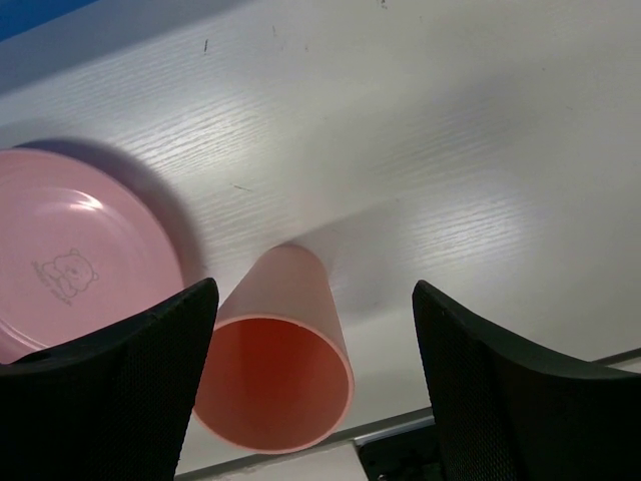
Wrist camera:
<question>Is point (470, 378) more in the foreground than point (473, 184)?</question>
<answer>yes</answer>
<question>Estimate the distance from the camera to point (485, 166). (Unit: inches)</question>
<answer>11.3 inches</answer>
<question>Depth-wise, which is further back, point (115, 185) or point (360, 303)?</question>
<answer>point (360, 303)</answer>
<question>How much is the distance from point (36, 321) to point (470, 378)? (Unit: inches)</question>
<answer>14.2 inches</answer>
<question>At what distance from the camera does point (36, 321) appear? (Unit: inches)</question>
<answer>12.6 inches</answer>
<question>Need depth of point (165, 144) from the camera. (Unit: inches)</question>
<answer>11.0 inches</answer>
<question>what is distance between point (115, 185) and point (473, 184)
(Unit: inches)</question>
<answer>10.0 inches</answer>
